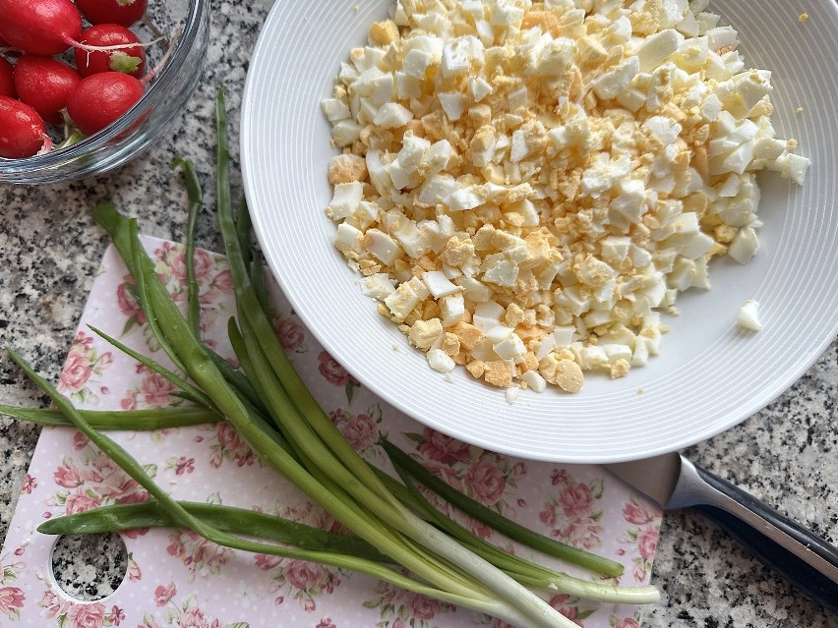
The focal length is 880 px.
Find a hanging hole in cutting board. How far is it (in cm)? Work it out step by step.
Location: (89, 564)
Opposite edges: (52, 569), (127, 560)
Size in pixels = √((127 − 52)² + (569 − 560)²) = 76 px
Actual size ≈ 2.9 cm
Depth = focal length × actual size / size in pixels = 880 × 2.9 / 76 = 33.6 cm
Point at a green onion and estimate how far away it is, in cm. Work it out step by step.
Location: (214, 519)
Opposite edges: (40, 525), (389, 560)
Size in pixels = √((389 − 40)² + (560 − 525)²) = 351 px
Actual size ≈ 13.5 cm
Depth = focal length × actual size / size in pixels = 880 × 13.5 / 351 = 33.8 cm
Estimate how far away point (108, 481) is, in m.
0.352
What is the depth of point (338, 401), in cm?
36.0
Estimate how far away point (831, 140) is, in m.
0.330
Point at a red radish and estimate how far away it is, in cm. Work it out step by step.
Location: (102, 99)
Opposite edges: (71, 118), (137, 80)
Size in pixels = √((137 − 71)² + (118 − 80)²) = 76 px
Actual size ≈ 2.9 cm
Depth = focal length × actual size / size in pixels = 880 × 2.9 / 76 = 33.6 cm
